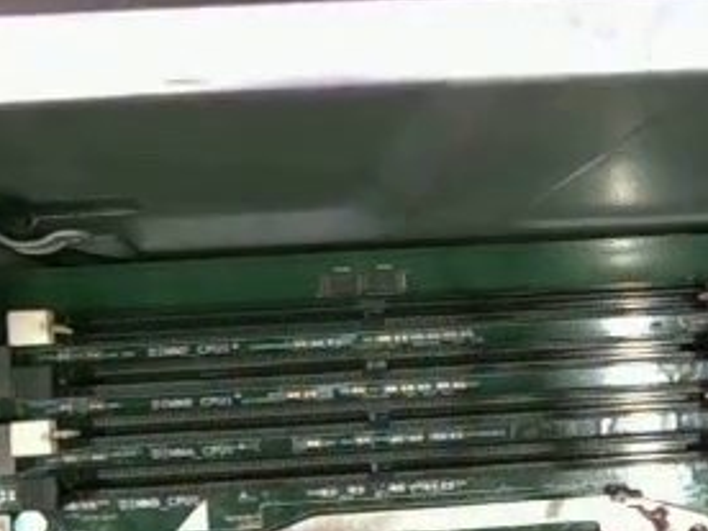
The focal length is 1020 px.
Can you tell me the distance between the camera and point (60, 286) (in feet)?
0.667

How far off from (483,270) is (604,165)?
60 millimetres

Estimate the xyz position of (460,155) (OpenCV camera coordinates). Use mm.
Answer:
(14, -15, 139)

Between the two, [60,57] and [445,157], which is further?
[445,157]

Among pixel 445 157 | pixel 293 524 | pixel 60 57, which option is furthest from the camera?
pixel 293 524

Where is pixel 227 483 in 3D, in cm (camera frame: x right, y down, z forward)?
(-2.6, 4.4, 20.1)

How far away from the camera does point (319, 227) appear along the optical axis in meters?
0.189

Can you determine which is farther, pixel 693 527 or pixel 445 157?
pixel 693 527

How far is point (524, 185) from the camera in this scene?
0.164 m

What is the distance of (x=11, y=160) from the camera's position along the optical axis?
0.445ft

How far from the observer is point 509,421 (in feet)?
0.674

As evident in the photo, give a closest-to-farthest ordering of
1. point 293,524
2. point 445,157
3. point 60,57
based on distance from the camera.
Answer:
point 60,57 → point 445,157 → point 293,524

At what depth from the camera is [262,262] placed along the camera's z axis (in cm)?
20.6

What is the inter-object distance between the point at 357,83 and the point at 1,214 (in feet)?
0.393

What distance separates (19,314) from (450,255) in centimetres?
8.5

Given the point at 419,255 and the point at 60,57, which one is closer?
the point at 60,57

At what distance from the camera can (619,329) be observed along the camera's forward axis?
0.209 meters

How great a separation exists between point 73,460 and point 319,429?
0.049 m

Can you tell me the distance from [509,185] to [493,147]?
0.028 meters

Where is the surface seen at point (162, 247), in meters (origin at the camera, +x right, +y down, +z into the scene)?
(-0.038, -0.003, 0.203)

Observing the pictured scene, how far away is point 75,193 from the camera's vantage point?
0.159 meters

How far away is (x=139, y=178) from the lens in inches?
5.90

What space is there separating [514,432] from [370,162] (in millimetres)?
84
